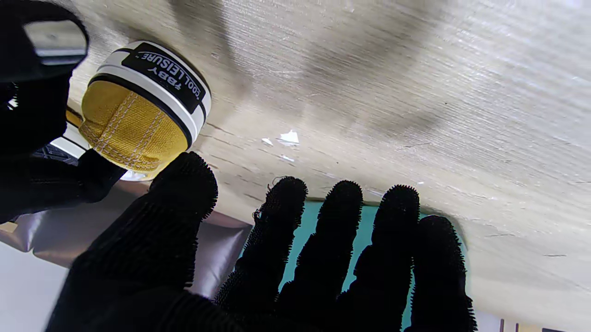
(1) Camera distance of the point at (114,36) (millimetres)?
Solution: Roughly 148 mm from the viewpoint.
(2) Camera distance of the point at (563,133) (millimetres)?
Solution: Roughly 102 mm from the viewpoint.
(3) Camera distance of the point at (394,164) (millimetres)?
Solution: Roughly 168 mm from the viewpoint.
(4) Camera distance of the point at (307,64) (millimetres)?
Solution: Roughly 118 mm from the viewpoint.
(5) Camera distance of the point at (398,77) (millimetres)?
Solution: Roughly 107 mm from the viewpoint.
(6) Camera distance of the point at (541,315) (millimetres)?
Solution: Roughly 404 mm from the viewpoint.
